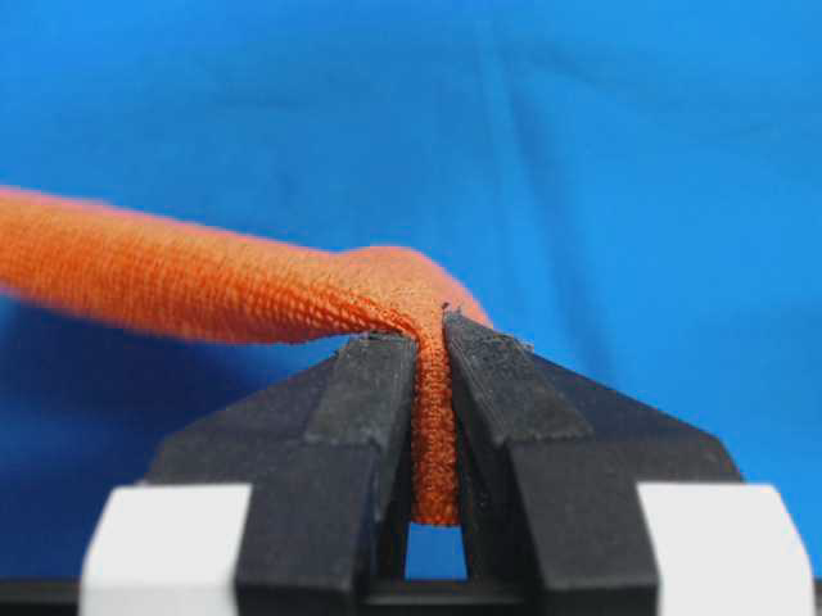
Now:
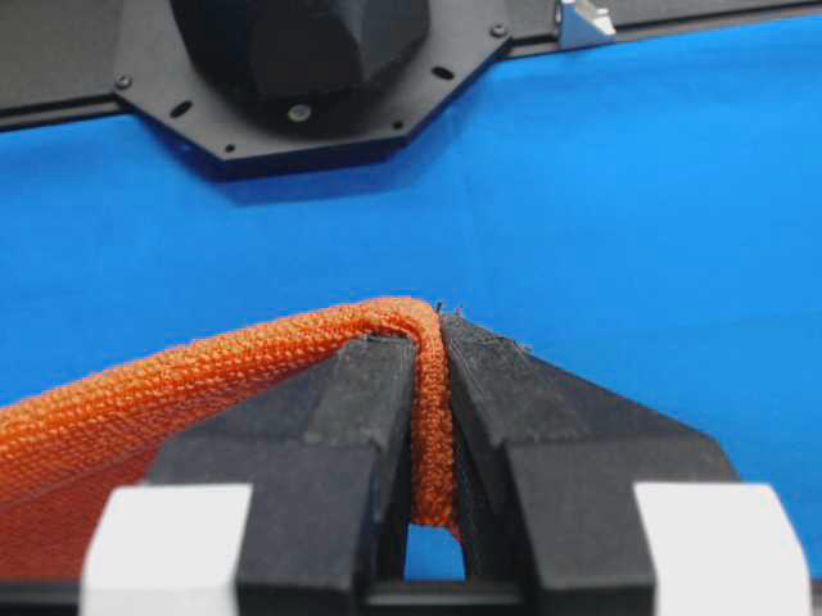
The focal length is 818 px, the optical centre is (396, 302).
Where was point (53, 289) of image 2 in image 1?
out of view
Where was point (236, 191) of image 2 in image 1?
out of view
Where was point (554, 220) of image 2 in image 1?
out of view
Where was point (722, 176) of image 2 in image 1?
out of view
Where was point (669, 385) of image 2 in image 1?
[636, 39]
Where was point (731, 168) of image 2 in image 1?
out of view
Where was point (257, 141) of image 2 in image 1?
out of view
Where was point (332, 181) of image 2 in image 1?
out of view
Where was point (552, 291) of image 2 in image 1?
out of view
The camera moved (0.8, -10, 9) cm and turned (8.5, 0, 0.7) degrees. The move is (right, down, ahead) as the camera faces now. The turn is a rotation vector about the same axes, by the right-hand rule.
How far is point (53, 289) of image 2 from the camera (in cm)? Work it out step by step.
Same point in image 1: out of view, so can't triangulate
Depth by eye ≈ 36.4 cm
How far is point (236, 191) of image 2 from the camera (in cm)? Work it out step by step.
Same point in image 1: out of view, so can't triangulate
Depth by eye ≈ 38.7 cm
